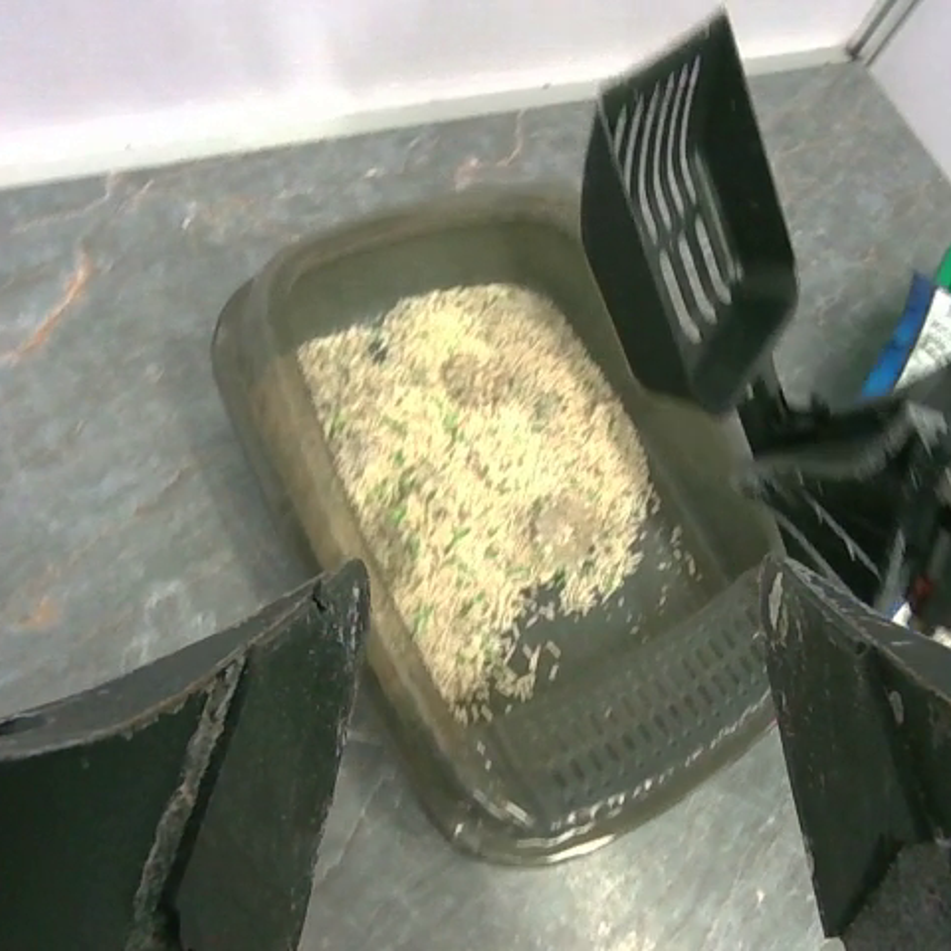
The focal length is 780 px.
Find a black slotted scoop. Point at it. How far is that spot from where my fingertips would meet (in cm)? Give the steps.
Where the fingertips would meet: pixel (560, 579), depth ≈ 14.9 cm
Black slotted scoop: pixel (686, 236), depth ≈ 29.5 cm
Forward = object depth - fingertip depth = 29.5 - 14.9 = 14.6 cm
Right of the fingertips ≈ 4.6 cm
Down from the fingertips ≈ -11.1 cm
Total distance = √(forward² + right² + down²) = √(14.6² + 4.6² + (-11.1)²) = 18.9 cm
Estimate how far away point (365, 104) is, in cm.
58.2
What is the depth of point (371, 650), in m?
0.36
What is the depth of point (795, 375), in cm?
61.0
